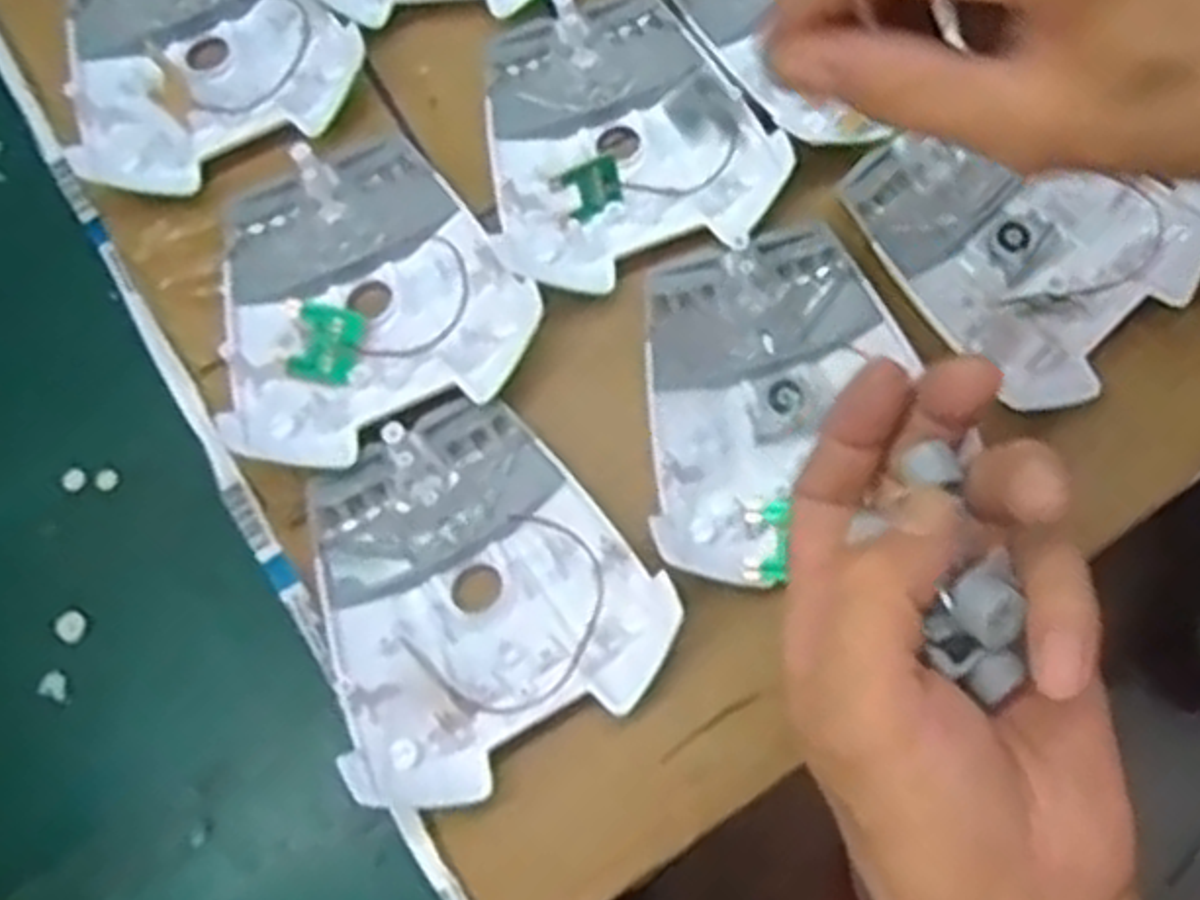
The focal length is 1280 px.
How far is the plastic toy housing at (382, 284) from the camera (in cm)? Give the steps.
Endpoints: (352, 148), (352, 465)
True span ≈ 10.6 cm
Span in pixels = 465 − 148 = 317 px
Distance from the camera = focal length × true span / span in pixels = 1280 × 10.6 / 317 = 42.8 cm
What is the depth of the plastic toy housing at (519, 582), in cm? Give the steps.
Endpoints: (462, 398), (462, 809)
True span ≈ 12.5 cm
Span in pixels = 809 − 398 = 411 px
Distance from the camera = focal length × true span / span in pixels = 1280 × 12.5 / 411 = 38.9 cm
